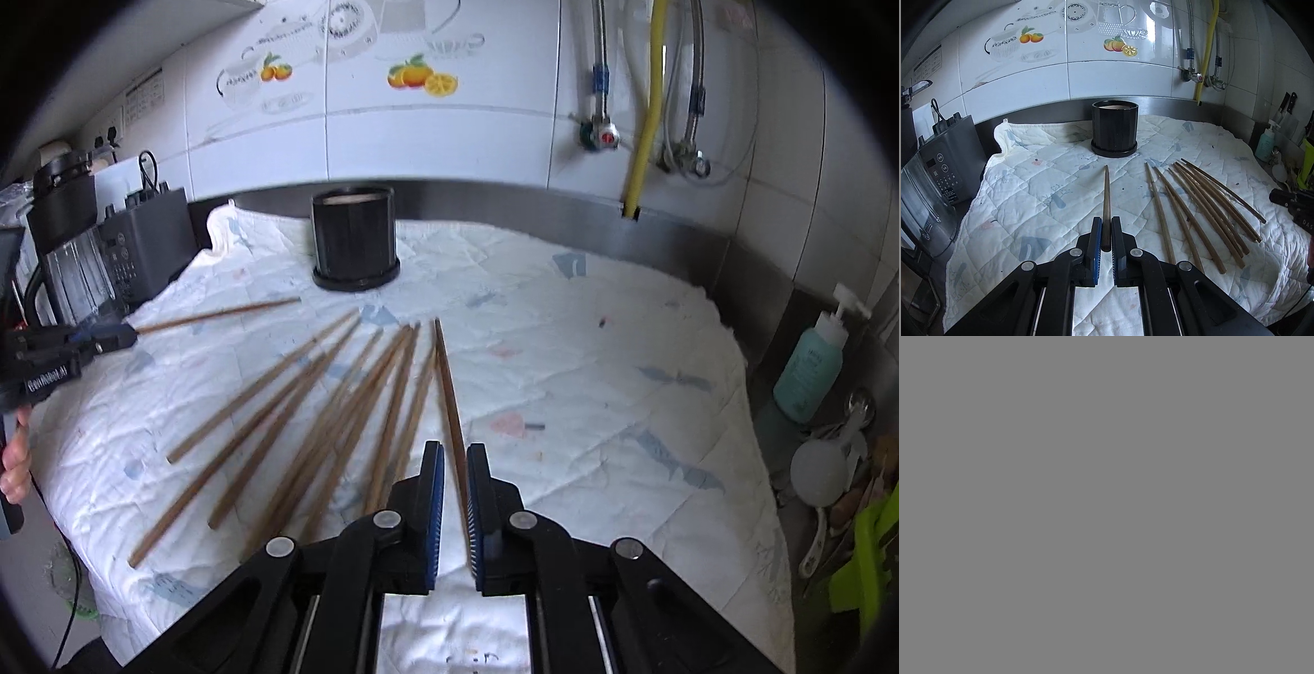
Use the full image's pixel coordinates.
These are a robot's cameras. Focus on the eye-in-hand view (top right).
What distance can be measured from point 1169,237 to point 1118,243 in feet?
0.431

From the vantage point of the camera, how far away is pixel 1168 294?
0.142ft

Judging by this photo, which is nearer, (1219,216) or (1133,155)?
(1219,216)

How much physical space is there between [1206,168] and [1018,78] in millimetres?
522

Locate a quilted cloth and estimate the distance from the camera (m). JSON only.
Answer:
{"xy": [1035, 196], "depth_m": 0.251}

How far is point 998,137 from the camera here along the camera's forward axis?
0.321 meters

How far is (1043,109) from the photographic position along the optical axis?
0.361 m

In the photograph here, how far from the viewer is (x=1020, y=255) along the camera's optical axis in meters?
0.166

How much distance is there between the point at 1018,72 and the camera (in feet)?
0.968

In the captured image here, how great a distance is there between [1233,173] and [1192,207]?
7.34 inches

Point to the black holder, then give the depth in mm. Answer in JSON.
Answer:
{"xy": [1114, 128], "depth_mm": 314}

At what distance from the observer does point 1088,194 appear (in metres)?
0.257

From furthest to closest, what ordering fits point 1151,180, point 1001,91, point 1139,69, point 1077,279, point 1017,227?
point 1139,69 > point 1001,91 > point 1151,180 > point 1017,227 > point 1077,279

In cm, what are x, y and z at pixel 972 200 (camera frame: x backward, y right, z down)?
(-24.5, -29.0, 4.5)

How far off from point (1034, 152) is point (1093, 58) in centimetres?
29.8

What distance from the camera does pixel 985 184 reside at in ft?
0.901

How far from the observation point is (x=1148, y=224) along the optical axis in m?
0.208

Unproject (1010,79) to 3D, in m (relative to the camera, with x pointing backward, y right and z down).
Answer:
(-0.300, -0.258, -0.264)

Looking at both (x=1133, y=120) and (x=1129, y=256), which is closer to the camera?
(x=1129, y=256)
